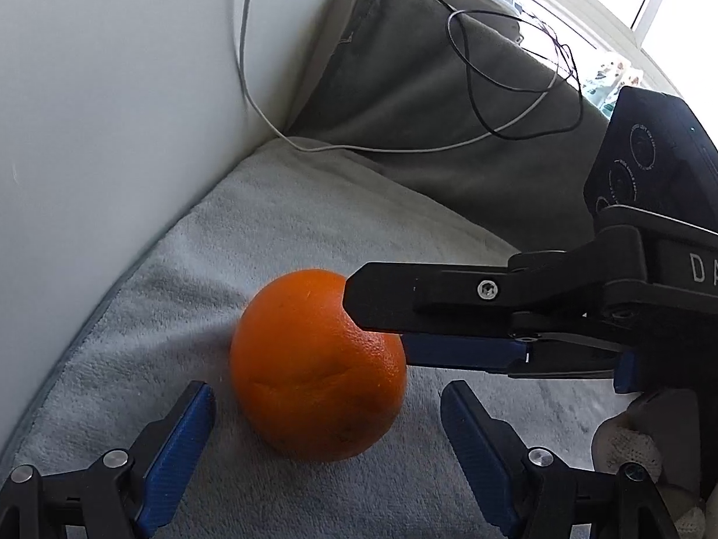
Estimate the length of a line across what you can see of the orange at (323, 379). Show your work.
Physical size ≈ 6.1 cm
Edge pixels: (251, 301), (378, 439)
Size in the image = sqrt((378 - 251)^2 + (439 - 301)^2) = 188 px
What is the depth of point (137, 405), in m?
0.11
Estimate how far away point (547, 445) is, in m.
0.18
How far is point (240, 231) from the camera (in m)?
0.20
